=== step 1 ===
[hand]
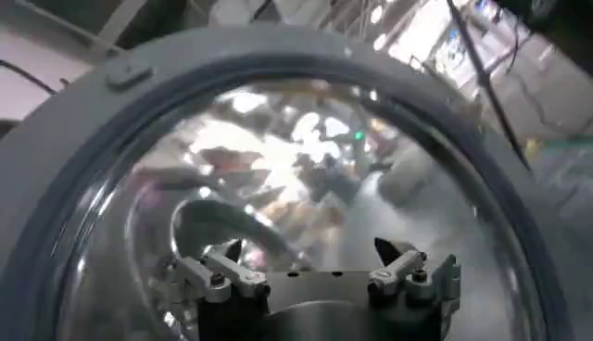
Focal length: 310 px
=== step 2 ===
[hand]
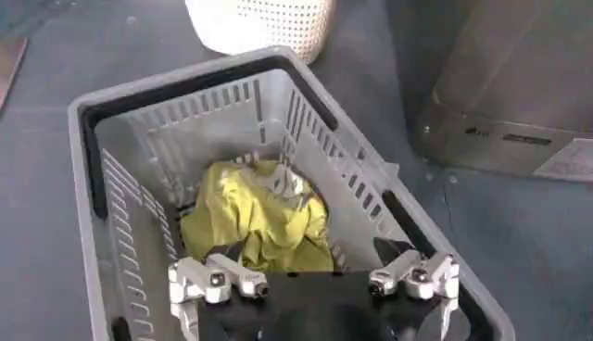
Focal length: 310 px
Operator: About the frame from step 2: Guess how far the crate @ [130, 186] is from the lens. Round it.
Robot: 0.4 m.
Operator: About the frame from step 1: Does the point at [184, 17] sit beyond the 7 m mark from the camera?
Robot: Nope.
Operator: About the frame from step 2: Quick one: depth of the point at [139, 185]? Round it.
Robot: 0.4 m.
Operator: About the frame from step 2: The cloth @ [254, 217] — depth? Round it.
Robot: 0.4 m.
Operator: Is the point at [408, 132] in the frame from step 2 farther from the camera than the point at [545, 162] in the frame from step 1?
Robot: Nope.
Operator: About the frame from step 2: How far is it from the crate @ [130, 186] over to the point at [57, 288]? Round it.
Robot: 0.2 m.
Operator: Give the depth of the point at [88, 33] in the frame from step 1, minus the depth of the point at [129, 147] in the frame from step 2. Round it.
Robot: 3.0 m.
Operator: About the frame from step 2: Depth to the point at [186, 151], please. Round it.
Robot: 0.5 m.
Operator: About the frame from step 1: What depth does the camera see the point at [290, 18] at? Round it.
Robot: 5.5 m.
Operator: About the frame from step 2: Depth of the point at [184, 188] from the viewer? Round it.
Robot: 0.5 m.
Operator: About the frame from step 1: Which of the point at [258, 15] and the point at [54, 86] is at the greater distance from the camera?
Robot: The point at [258, 15].
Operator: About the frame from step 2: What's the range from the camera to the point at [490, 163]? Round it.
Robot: 0.6 m.
